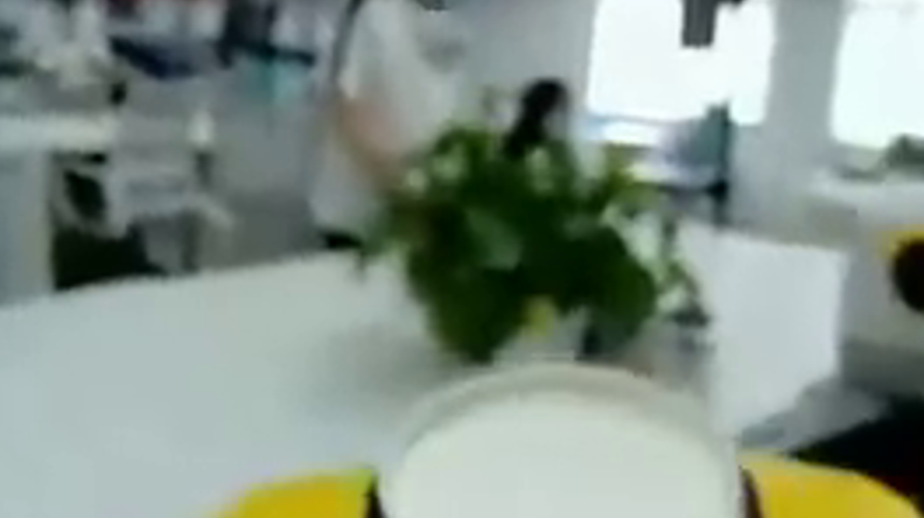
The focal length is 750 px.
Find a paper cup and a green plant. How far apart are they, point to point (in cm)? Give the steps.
Paper cup: at (558, 498), depth: about 9.6 cm
Green plant: at (512, 246), depth: about 75.7 cm
Difference in the image plane: about 5.5 cm
Depth difference = 75.7 - 9.6 = 66.1 cm
Distance = sqrt(difference in the image plane^2 + depth difference^2) = sqrt(5.5^2 + 66.1^2) = 66.3 cm
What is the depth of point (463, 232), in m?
0.769
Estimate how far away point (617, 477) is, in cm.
9.9
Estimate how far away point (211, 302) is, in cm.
105.4
